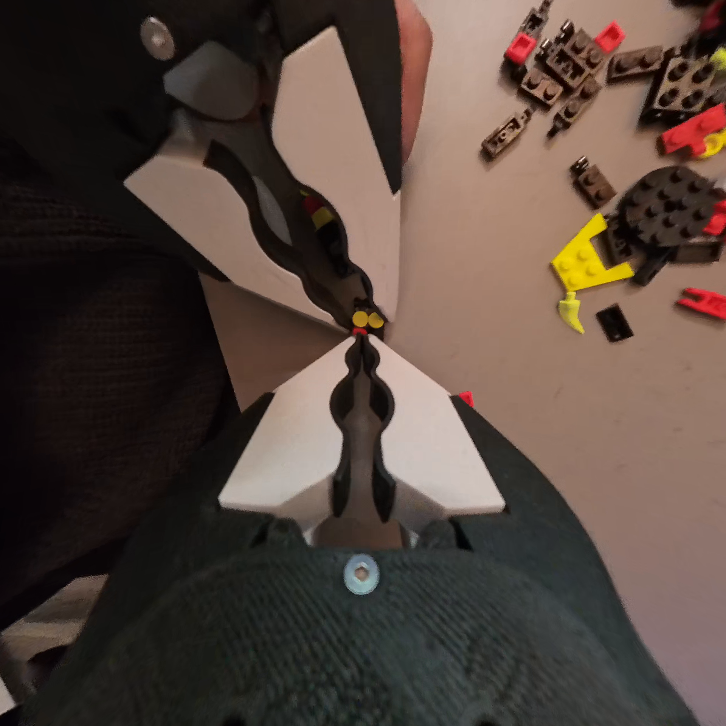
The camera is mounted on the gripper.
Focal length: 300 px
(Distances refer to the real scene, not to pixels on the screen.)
The spot at [630, 577] lies at a distance from the spot at [338, 247] of about 0.235 meters.
The camera sees the spot at [149, 73] at a depth of 0.065 meters.
The distance from the camera to the spot at [597, 239] is 0.135 meters.
The spot at [630, 577] appears at a camera distance of 0.166 meters.
The camera is separated from the spot at [438, 25] by 0.130 meters.
